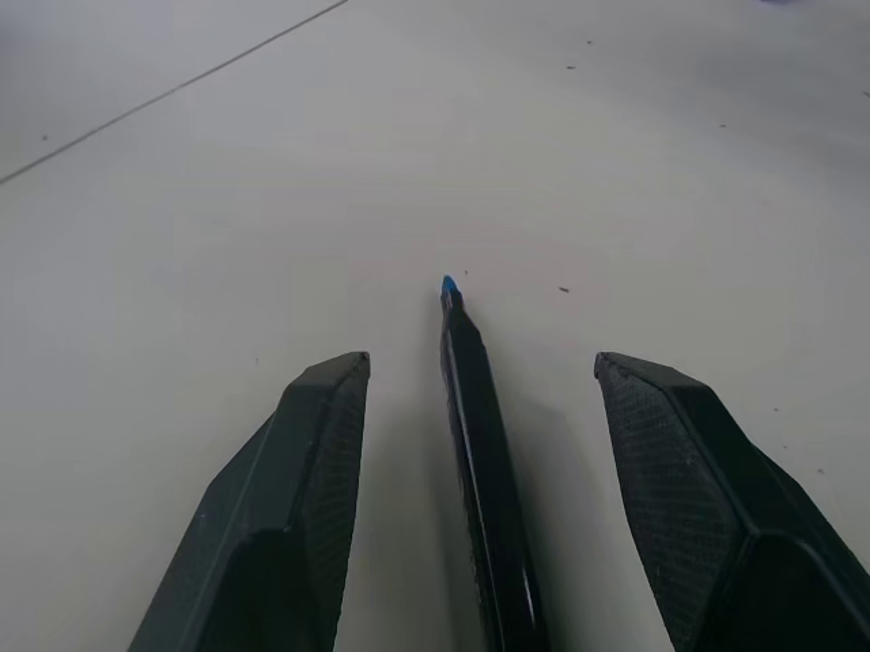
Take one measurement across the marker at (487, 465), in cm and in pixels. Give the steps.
Real span ≈ 1.1 cm
Edges: (456, 472), (511, 461)
Span in pixels = sqrt((511 - 456)^2 + (472 - 461)^2) = 56 px
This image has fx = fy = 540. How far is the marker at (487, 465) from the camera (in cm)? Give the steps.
Depth = focal length * real span / span in pixels = 540 * 1.1 / 56 = 10.6 cm
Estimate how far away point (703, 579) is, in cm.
6.3
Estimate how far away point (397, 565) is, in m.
0.095
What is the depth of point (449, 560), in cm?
9.8
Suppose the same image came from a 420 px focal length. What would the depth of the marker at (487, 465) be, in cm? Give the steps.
Depth = focal length * real span / span in pixels = 420 * 1.1 / 56 = 8.3 cm
